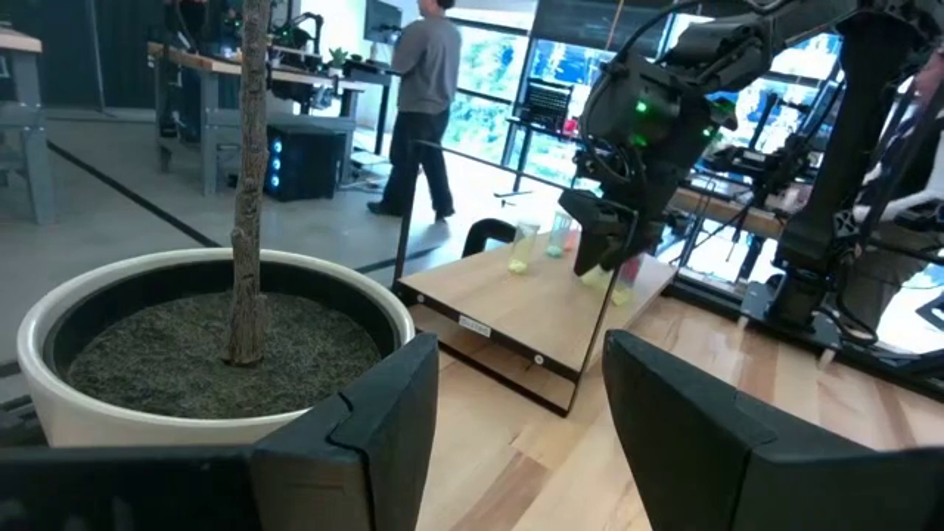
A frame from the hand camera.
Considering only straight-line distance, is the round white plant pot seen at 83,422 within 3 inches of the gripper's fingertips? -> No
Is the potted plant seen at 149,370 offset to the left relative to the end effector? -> Yes
